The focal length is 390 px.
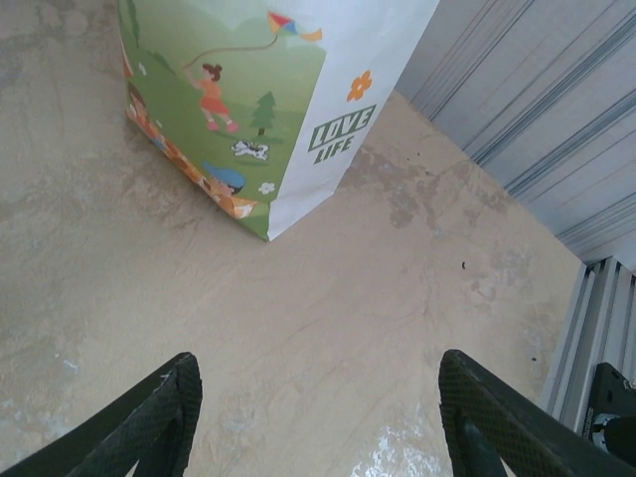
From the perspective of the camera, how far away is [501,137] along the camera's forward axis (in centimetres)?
60.6

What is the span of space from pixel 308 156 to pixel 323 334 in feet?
0.520

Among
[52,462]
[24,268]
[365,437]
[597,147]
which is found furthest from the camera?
[597,147]

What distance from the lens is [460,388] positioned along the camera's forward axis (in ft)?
0.265

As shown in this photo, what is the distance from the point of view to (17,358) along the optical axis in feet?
0.837

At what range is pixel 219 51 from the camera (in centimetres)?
21.5

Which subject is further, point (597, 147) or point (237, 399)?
point (597, 147)

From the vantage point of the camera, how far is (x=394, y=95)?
0.585 meters

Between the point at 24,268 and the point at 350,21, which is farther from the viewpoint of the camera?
the point at 24,268

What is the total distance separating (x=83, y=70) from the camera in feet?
1.280

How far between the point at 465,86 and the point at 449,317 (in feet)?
1.237

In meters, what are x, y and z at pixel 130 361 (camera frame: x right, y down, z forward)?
(-0.134, 0.091, 0.280)

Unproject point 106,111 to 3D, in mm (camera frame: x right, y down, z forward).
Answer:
(-203, -122, 376)

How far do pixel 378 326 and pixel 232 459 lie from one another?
0.569ft

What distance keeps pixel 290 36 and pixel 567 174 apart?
0.544 metres

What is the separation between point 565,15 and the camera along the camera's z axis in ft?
1.578

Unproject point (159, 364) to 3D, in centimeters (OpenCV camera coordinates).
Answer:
(-11.5, 9.5, 28.7)

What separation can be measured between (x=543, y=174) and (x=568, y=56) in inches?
6.76

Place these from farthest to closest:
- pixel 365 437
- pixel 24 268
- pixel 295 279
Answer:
pixel 295 279 > pixel 365 437 > pixel 24 268

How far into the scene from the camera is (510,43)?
1.743ft

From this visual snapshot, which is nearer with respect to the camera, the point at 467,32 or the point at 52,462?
the point at 52,462

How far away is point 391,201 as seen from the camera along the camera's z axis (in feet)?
1.538

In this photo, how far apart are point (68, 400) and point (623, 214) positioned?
27.70 inches
